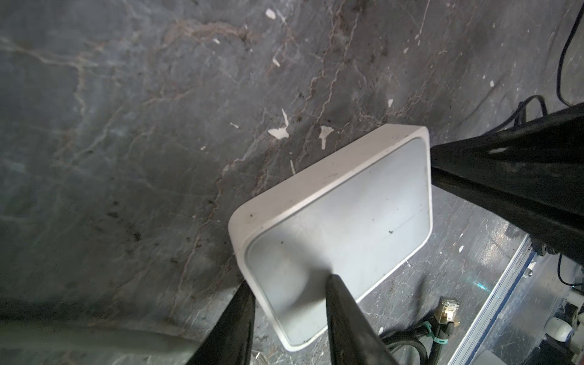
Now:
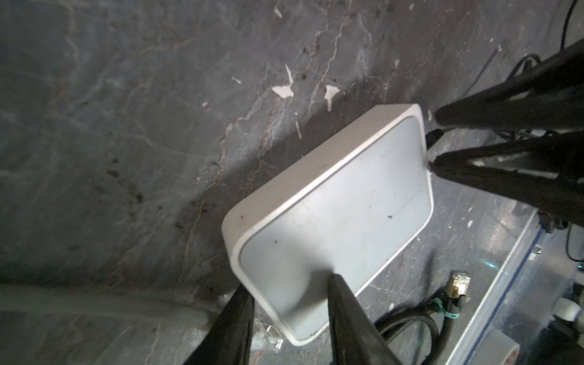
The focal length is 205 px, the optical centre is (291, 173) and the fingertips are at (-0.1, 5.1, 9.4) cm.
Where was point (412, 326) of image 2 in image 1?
[401, 350]
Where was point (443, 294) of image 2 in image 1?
[433, 318]
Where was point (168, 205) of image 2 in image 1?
[164, 242]
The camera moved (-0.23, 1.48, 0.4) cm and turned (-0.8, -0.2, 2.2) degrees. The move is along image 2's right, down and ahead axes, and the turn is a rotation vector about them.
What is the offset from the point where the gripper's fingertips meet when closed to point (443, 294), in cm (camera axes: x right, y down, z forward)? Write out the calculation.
Same point in image 1: (433, 318)
Lens distortion: small, but non-square pixels can throw off triangulation
Estimated depth ≈ 18.5 cm
Right of the camera ≈ 13.8 cm
Down from the camera ≈ 10.3 cm
From the fingertips = (right, down, depth) - fingertips = (13.8, 10.3, 18.5) - (-0.1, 5.1, 9.4) = (13.9, 5.2, 9.1) cm
Would the fingertips close on that exact spot? no
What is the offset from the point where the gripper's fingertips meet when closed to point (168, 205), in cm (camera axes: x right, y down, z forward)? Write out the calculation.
Same point in image 1: (164, 242)
Lens distortion: small
Without the rotation = (164, 242) rotated by (0.8, 0.2, -2.2) degrees = (168, 243)
Parallax in y = 243 - 205 = 38 px
Pixels from centre = 243 - 173 = 70 px
Depth = (focal length × move down - pixels from centre × move ahead) / parallax = (205 × 1.48 - 70 × 0.4) / 38 = (303.4 - 28) / 38 = 275.4 / 38 = 7.2 cm
Right of the camera = (x - centre x) × depth / focal length = (168 - 291) × 7.2 / 205 = -4.3 cm
Down from the camera = (y - centre y) × depth / focal length = (205 - 173) × 7.2 / 205 = 1.1 cm
From the fingertips = (right, down, depth) - fingertips = (-4.3, 1.1, 7.2) - (-0.1, 5.1, 9.4) = (-4.2, -4.0, -2.2) cm
Would the fingertips close on that exact spot? no
